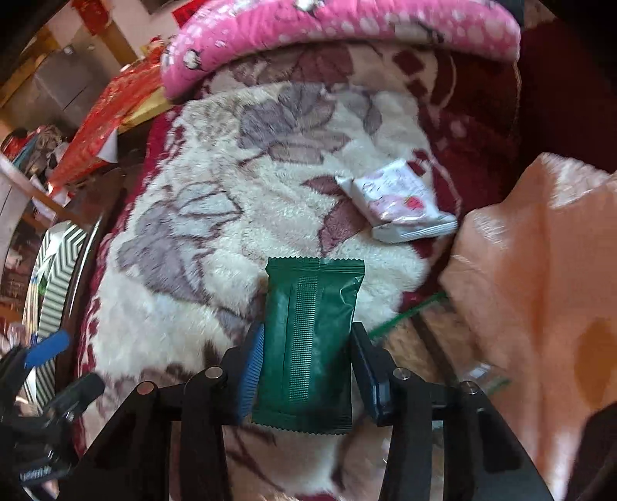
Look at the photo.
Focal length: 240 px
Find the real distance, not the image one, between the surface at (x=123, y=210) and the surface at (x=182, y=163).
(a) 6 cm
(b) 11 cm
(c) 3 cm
(b)
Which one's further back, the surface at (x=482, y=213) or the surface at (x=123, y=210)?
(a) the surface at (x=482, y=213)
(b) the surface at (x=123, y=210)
(b)
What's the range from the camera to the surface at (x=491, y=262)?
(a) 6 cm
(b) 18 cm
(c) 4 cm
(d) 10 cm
(d)
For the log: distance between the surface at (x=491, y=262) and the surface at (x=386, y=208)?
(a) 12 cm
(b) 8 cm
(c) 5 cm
(b)
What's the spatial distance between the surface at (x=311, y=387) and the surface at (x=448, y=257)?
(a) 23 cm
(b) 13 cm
(b)
